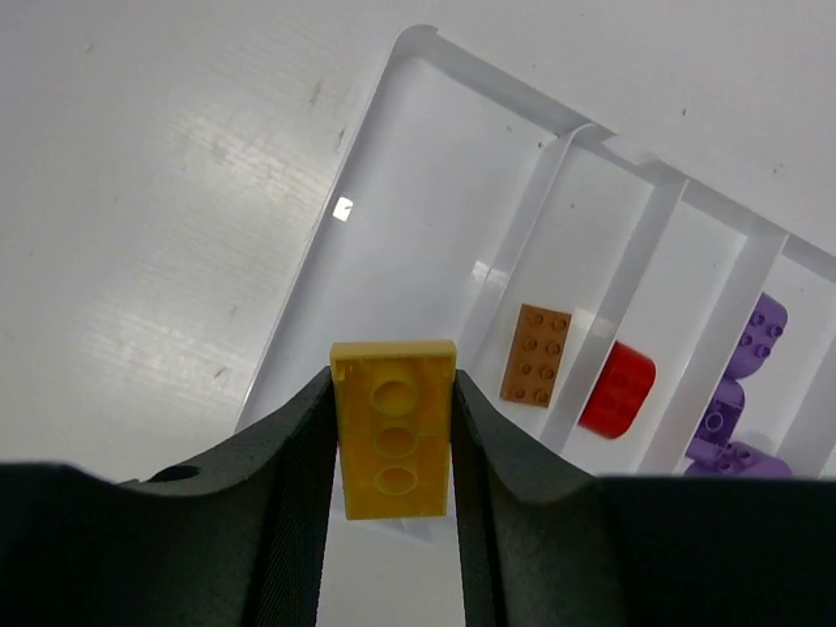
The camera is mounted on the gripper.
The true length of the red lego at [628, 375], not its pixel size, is 0.06 m.
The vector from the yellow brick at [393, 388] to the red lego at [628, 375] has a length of 0.24 m.
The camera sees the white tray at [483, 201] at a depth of 0.32 m.
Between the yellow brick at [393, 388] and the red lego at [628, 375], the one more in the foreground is the yellow brick.
